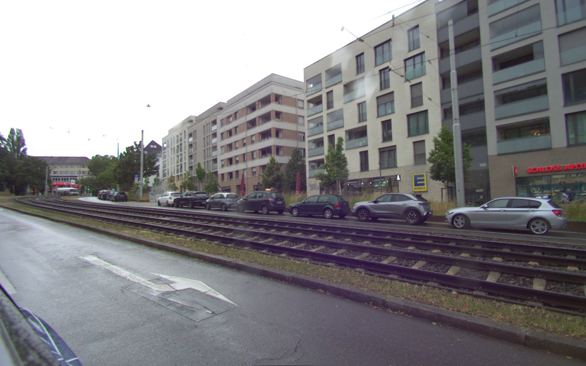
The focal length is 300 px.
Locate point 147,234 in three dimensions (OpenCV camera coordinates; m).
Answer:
(-4.37, 1.57, 9.46)

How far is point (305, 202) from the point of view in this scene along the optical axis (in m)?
19.0

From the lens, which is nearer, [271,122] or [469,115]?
[469,115]

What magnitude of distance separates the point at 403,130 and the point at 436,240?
24.6 metres

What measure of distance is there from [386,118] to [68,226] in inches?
1172

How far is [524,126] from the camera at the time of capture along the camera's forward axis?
25.3 m

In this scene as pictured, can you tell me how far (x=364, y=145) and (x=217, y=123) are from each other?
41.3 metres

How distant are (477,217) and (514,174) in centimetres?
1393

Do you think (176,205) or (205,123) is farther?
(205,123)

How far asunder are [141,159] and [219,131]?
2178cm

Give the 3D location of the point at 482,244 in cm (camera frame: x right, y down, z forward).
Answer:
(541, 170, 847)

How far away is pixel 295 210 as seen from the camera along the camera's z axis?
19565 mm

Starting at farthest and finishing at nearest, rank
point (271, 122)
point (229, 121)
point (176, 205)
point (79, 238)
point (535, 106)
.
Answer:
point (229, 121), point (271, 122), point (176, 205), point (535, 106), point (79, 238)

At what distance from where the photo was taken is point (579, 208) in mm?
13888

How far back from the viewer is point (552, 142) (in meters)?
22.2

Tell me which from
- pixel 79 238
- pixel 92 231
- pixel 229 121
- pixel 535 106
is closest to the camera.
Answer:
pixel 79 238

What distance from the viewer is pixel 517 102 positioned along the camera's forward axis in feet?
78.4

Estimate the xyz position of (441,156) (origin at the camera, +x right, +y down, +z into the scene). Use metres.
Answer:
(10.24, -1.66, 20.37)

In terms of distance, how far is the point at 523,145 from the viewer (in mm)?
23527

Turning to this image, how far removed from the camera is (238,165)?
59.4 meters

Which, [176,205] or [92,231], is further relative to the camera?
[176,205]

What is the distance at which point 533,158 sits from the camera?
75.7 feet

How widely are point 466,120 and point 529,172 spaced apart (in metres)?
6.49
